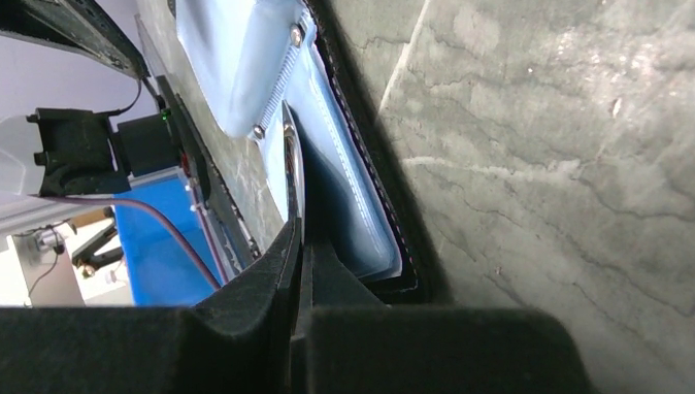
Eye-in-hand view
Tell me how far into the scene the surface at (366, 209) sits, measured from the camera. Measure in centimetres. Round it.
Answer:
11cm
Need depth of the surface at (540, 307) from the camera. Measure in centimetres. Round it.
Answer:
8cm
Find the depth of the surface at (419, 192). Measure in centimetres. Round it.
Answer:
10cm
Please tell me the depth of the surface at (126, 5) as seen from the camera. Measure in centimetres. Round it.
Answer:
64cm
